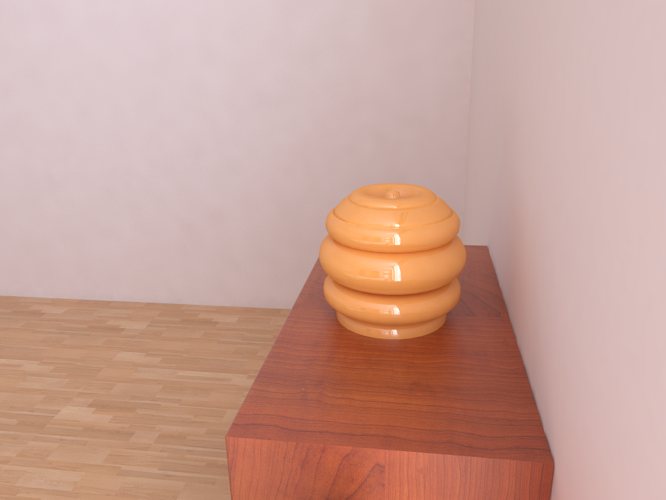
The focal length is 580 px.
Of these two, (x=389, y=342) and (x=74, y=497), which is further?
(x=74, y=497)

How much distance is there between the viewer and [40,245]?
8.78ft

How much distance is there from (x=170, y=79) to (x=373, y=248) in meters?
1.72

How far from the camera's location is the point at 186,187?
8.10 ft

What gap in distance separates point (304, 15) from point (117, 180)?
107 cm

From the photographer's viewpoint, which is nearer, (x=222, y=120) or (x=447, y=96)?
(x=447, y=96)

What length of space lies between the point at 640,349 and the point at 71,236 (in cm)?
263

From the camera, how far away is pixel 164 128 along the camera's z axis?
7.88ft

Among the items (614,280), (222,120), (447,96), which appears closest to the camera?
(614,280)

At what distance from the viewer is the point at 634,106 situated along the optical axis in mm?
464

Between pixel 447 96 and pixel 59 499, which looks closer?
pixel 59 499

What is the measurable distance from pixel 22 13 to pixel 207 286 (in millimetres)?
1343

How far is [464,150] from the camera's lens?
2.25 metres

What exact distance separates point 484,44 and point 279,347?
3.81 ft

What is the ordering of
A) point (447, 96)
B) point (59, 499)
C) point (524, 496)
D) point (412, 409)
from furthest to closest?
point (447, 96)
point (59, 499)
point (412, 409)
point (524, 496)

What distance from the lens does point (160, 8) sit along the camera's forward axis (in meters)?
2.24

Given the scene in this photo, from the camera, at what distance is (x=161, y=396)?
1951 millimetres

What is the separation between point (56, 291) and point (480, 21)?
221 centimetres

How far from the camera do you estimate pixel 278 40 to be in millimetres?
2217

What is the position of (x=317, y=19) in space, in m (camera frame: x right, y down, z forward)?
(-0.06, -0.87, 2.17)

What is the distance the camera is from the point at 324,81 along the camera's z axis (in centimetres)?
224

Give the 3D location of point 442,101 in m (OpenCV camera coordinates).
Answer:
(0.42, -0.57, 2.20)

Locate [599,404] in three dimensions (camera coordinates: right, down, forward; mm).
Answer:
(244, 141, 527)
